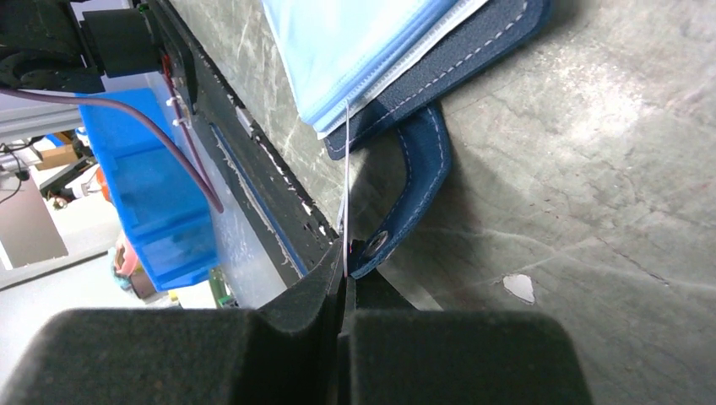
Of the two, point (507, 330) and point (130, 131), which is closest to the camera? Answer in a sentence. When point (507, 330) and point (130, 131) are compared by distance to the camera, the closer is point (507, 330).
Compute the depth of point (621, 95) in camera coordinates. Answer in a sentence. The picture puts point (621, 95) at a depth of 0.066 m.
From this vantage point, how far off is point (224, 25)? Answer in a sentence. Relative to the camera, point (224, 25) sits at a depth of 0.234 m.
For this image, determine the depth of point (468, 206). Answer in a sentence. The camera is separated from point (468, 206) by 0.108 m.
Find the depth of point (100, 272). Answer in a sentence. The camera sees point (100, 272) at a depth of 2.667 m.
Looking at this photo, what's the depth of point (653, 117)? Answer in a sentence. From where the picture was taken, point (653, 117) is about 0.063 m away.
